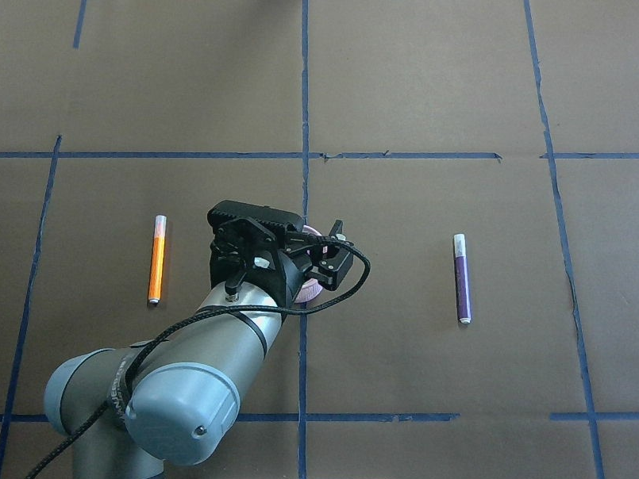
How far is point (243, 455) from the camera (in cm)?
73.7
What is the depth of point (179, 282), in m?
0.822
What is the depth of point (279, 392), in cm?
76.5
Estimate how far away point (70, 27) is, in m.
0.983
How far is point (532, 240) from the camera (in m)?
0.852
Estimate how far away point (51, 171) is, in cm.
88.6
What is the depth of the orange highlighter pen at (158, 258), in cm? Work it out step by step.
Actual size ≈ 13.7 cm
Edge pixels: (153, 303), (162, 214)
Apparent size = √((162 - 153)² + (303 - 214)²) = 89 px
Focal length ≈ 560 px
Depth = focal length · actual size / apparent size = 560 · 13.7 / 89 = 86.2 cm
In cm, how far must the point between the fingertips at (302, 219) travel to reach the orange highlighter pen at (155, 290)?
27.6
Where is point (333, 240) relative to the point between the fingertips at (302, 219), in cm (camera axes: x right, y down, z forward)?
3.7, 2.4, -5.5
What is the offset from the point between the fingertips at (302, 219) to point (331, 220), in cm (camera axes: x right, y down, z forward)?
4.0, 0.0, 18.3
